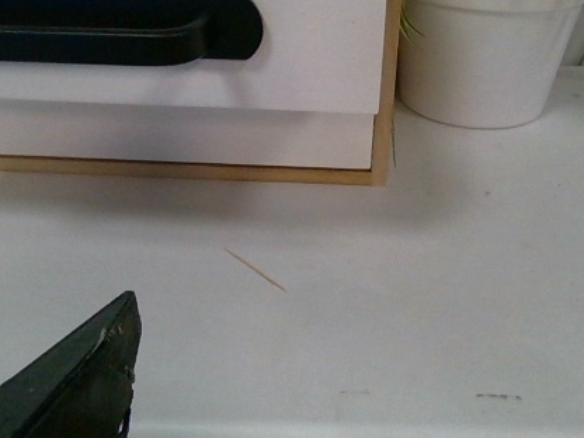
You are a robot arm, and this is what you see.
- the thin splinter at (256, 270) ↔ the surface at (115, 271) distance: 88 mm
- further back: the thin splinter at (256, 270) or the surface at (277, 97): The thin splinter at (256, 270)
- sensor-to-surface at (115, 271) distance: 356 mm
